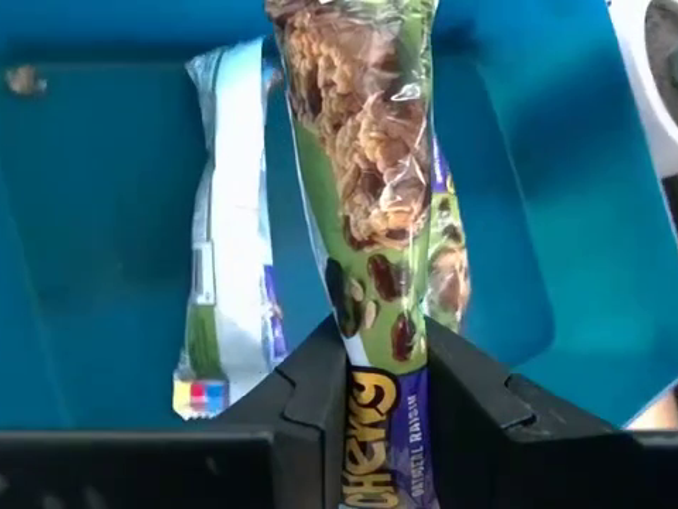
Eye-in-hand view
the green-and-purple bar at (369, 156) → the blue bin at (74, 212) length:
4.8 inches
the spot at (245, 349) → the spot at (130, 369) length:
1.6 inches
the spot at (100, 419) → the spot at (246, 358) length:
2.0 inches
the spot at (545, 126) → the spot at (401, 335) length:
8.1 inches
depth reading for the spot at (401, 335):
3.1 inches
camera-to-spot at (545, 126) distance:
9.5 inches
the spot at (130, 369) observed depth:
6.1 inches
closer one (the green-and-purple bar at (369, 156), the blue bin at (74, 212)):
the green-and-purple bar
